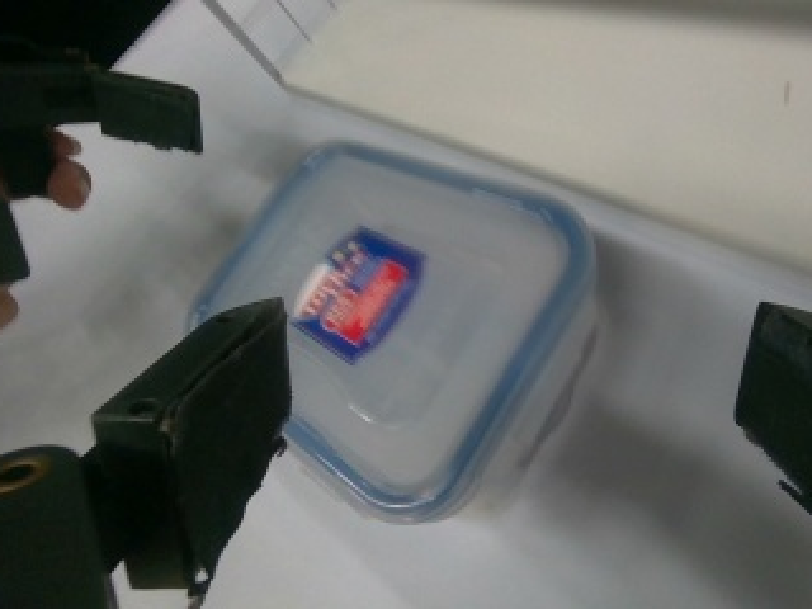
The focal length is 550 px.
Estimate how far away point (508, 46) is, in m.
0.24
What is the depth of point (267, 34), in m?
0.35
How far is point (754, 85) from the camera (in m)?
0.18
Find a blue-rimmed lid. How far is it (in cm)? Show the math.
Position in the image: (427, 265)
Endpoints: (299, 450), (469, 176)
Span in the image = sqrt((469 - 299)**2 + (450 - 176)**2) = 322 px
True span ~ 9.0 cm
Depth = focal length * true span / span in the image = 550 * 9.0 / 322 = 15.4 cm
